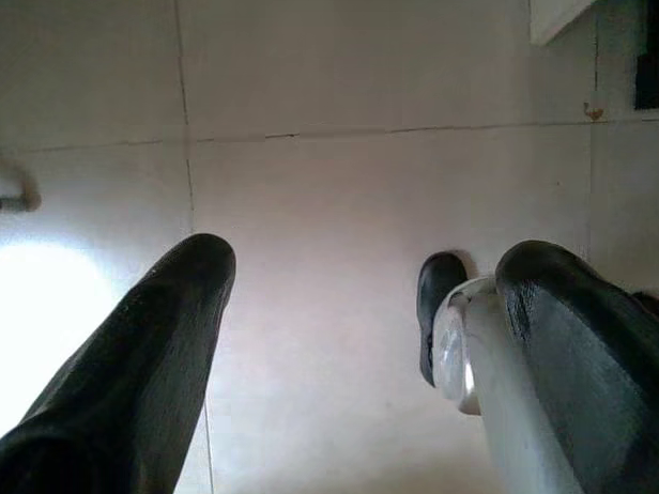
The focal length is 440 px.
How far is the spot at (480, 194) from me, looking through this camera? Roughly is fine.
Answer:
about 61 centimetres
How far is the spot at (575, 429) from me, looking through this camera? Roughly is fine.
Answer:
about 7 centimetres
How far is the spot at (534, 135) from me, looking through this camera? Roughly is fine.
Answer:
about 60 centimetres
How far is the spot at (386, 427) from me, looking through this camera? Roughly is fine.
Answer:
about 67 centimetres
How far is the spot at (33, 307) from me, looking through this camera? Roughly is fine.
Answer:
about 69 centimetres
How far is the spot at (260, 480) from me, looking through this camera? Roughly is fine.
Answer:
about 70 centimetres
